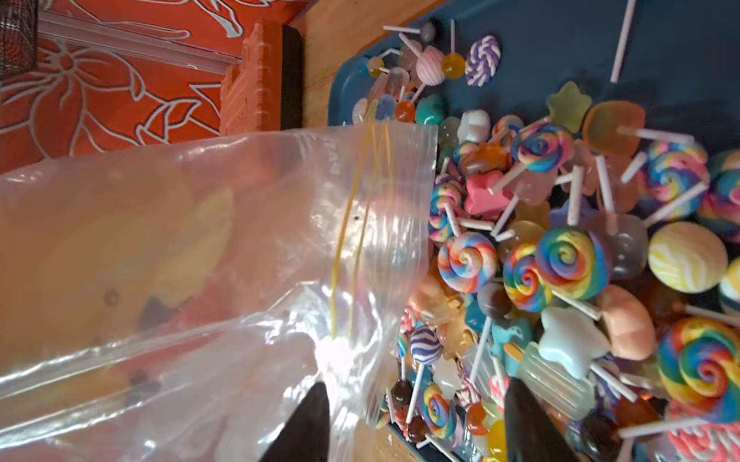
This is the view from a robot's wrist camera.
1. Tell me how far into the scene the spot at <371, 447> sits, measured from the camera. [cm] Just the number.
33.1
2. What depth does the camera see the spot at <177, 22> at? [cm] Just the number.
64.7
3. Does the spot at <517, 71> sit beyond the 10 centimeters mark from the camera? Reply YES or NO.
YES
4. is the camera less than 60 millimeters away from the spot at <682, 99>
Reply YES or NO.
NO
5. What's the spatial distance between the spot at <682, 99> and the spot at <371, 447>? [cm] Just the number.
31.9
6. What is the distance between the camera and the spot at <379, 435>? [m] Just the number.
0.321
